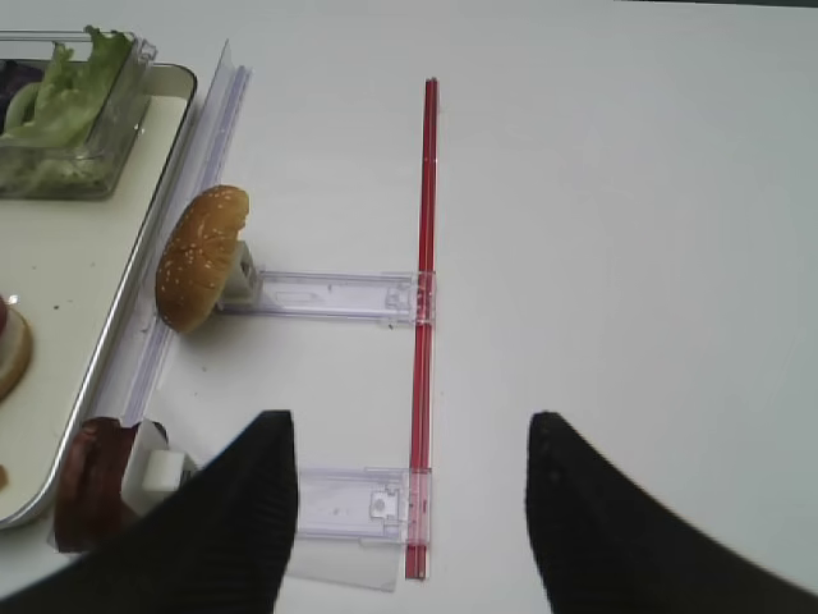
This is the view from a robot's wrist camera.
the red strip depth along approach from the fingertips = 21 cm.
